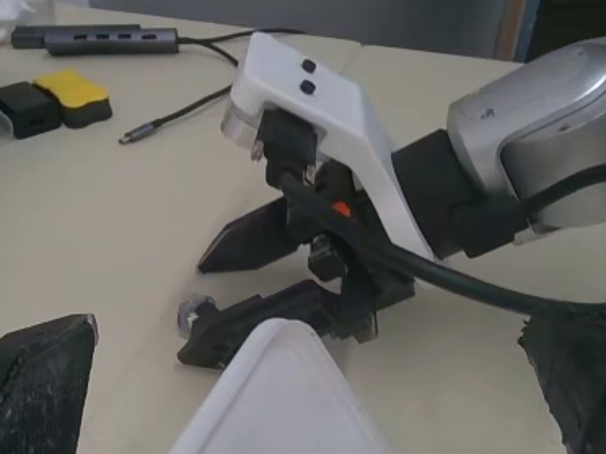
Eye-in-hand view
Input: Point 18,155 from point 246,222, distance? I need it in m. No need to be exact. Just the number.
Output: 0.23
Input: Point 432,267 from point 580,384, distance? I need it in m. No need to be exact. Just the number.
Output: 0.13
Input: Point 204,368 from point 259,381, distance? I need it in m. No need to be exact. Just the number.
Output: 0.13
